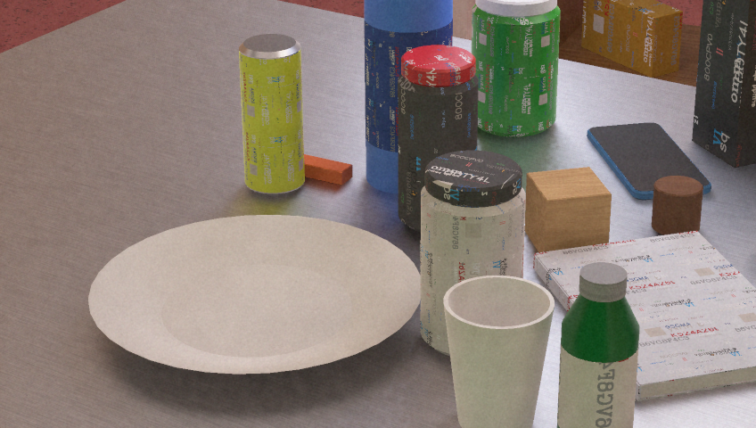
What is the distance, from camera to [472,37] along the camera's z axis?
62.08 inches

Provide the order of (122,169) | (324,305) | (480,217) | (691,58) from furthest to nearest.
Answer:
(691,58) → (122,169) → (324,305) → (480,217)

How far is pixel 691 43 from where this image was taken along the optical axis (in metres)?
2.75

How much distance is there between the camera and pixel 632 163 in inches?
59.61

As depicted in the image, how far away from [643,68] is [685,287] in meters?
1.37

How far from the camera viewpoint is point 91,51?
5.936 ft

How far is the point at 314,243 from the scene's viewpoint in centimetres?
136.5

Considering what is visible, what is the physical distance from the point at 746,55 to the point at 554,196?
257 mm

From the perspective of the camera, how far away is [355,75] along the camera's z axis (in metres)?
1.74

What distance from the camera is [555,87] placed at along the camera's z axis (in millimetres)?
1592

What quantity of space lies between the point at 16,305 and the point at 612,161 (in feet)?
1.80

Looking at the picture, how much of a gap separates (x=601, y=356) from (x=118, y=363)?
1.195 feet

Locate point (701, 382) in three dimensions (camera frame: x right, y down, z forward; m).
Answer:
(0.227, 0.119, 1.184)

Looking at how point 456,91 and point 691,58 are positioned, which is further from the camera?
point 691,58

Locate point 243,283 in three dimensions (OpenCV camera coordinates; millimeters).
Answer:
(-105, 54, 1325)

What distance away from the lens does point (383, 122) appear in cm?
145.6

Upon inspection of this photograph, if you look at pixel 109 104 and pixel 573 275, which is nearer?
pixel 573 275
